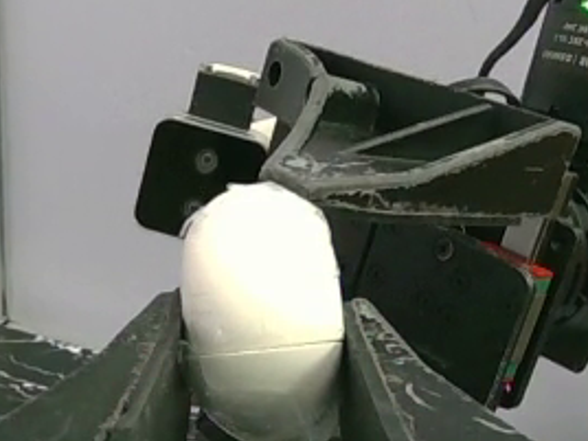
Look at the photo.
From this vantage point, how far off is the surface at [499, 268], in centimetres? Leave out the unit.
21
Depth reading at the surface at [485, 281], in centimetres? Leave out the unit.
21
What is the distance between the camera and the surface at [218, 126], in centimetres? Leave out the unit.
28
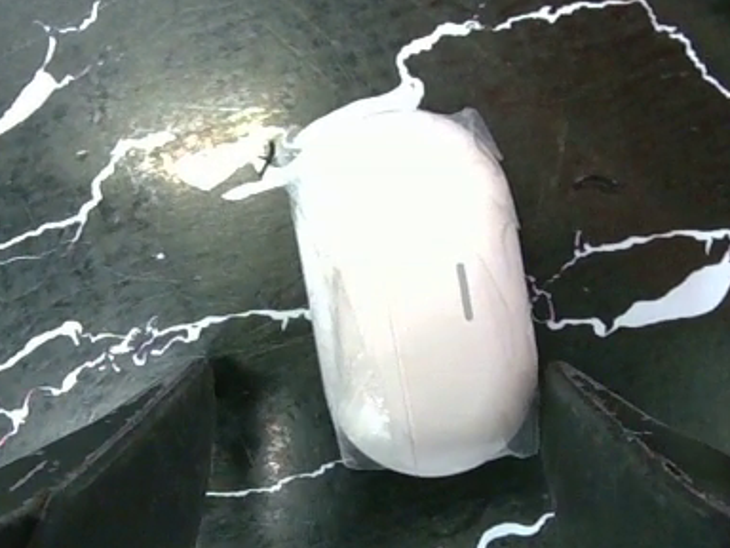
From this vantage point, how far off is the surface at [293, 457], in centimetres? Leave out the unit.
15
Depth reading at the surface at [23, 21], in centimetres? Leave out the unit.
15
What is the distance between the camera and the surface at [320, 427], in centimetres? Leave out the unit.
15
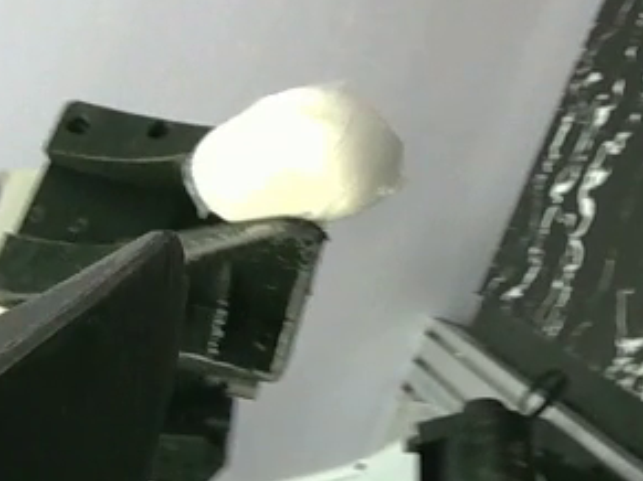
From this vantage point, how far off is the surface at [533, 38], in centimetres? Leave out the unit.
83
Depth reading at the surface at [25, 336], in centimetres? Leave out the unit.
11
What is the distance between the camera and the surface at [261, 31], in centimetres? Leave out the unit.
76
